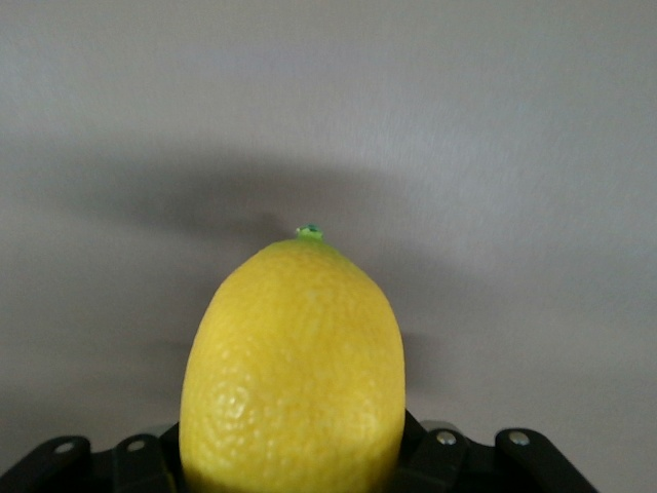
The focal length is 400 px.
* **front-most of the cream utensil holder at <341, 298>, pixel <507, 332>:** Can't see any cream utensil holder
